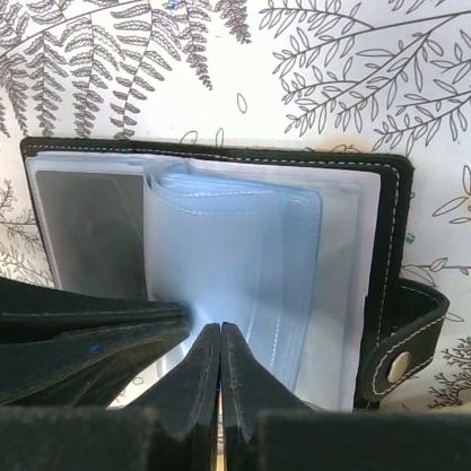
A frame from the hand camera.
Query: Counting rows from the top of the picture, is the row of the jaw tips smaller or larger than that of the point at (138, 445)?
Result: smaller
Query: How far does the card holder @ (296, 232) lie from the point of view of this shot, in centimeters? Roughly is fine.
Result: 15cm
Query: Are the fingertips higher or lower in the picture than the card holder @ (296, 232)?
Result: lower
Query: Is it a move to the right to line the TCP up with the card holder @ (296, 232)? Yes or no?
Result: yes
